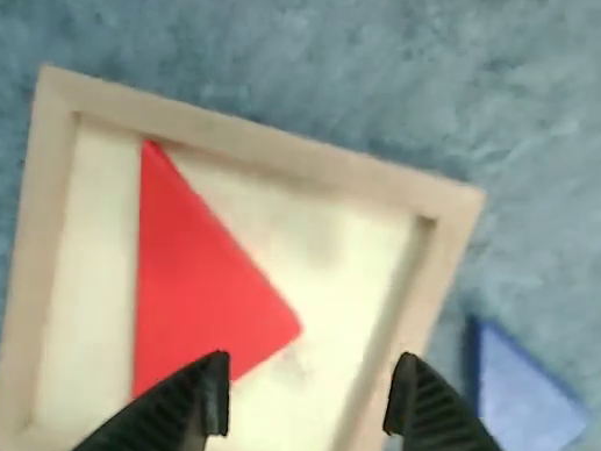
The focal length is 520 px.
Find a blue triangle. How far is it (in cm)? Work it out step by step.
Position in the image: (534, 416)
Endpoints: (473, 345), (559, 450)
Apparent span = √((559 - 473)² + (450 - 345)²) = 136 px
True span ≈ 4.1 cm
Depth = focal length · true span / apparent span = 520 · 4.1 / 136 = 15.7 cm
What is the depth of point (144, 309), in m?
0.157
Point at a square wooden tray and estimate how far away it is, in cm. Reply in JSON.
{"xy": [358, 236], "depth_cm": 14.9}
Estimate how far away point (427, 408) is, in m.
0.101
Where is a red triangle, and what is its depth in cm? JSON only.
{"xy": [206, 300], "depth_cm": 15.4}
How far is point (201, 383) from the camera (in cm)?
10.9
